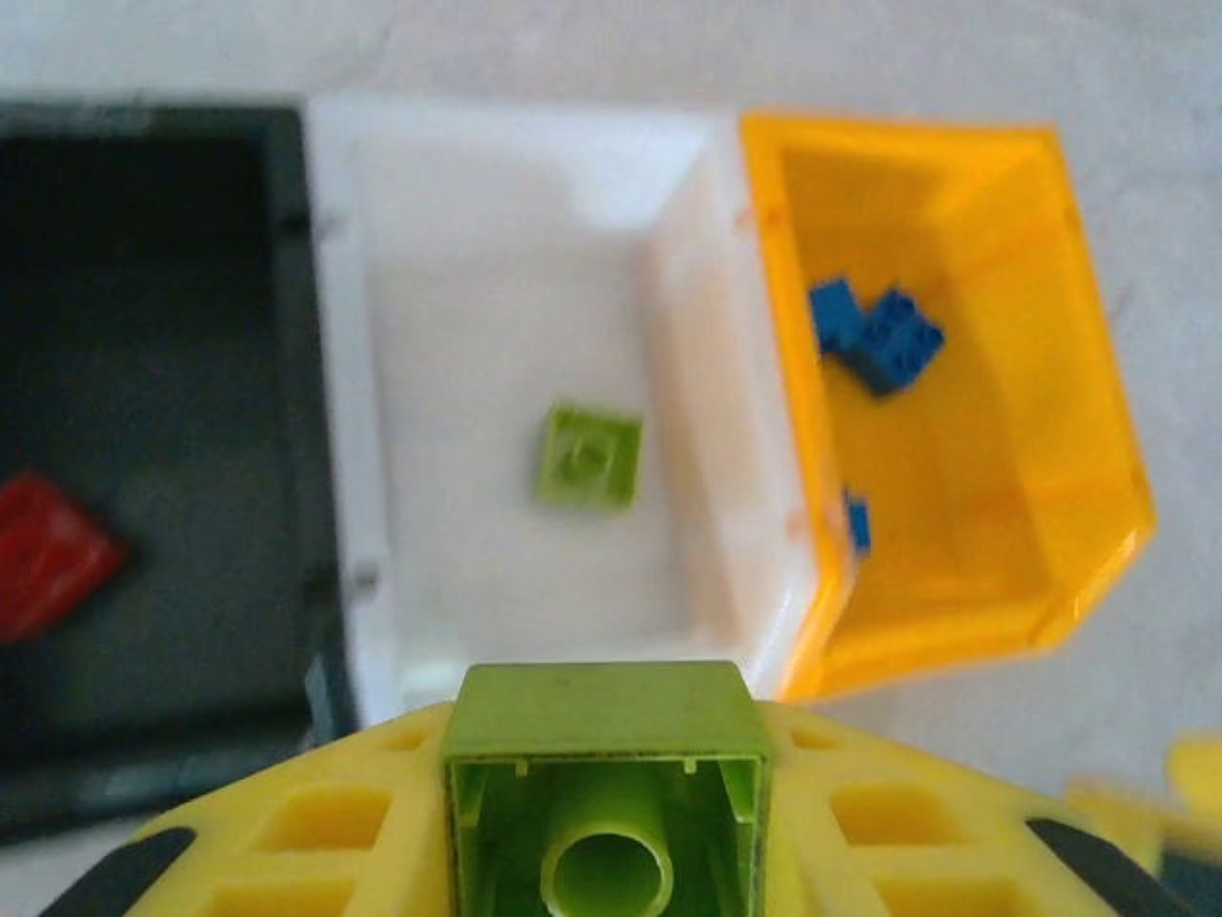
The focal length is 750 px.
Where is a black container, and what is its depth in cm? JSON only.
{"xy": [163, 358], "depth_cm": 24.2}
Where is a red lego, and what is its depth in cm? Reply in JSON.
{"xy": [58, 554], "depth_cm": 20.7}
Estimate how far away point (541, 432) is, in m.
0.266
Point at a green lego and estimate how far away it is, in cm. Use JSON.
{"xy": [592, 444], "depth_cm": 25.0}
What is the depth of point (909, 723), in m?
0.285
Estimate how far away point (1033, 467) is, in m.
0.264
